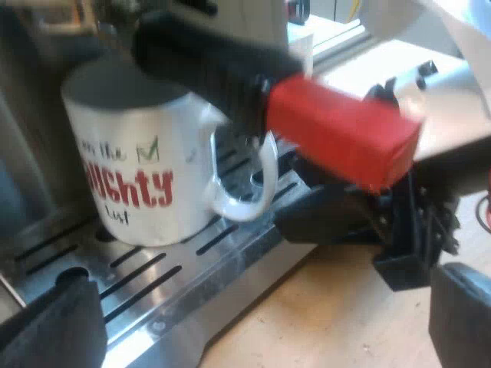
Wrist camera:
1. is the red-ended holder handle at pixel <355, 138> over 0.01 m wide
yes
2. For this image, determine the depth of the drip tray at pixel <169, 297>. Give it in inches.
10.3 in or so.
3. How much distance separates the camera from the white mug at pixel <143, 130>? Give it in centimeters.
Its depth is about 23.8 cm.
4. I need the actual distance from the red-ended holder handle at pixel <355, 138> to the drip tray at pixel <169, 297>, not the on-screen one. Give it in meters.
~0.166 m
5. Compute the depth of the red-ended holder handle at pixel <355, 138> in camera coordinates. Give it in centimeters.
That's 13.4 cm.
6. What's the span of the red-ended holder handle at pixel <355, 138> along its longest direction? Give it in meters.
0.049 m, roughly.
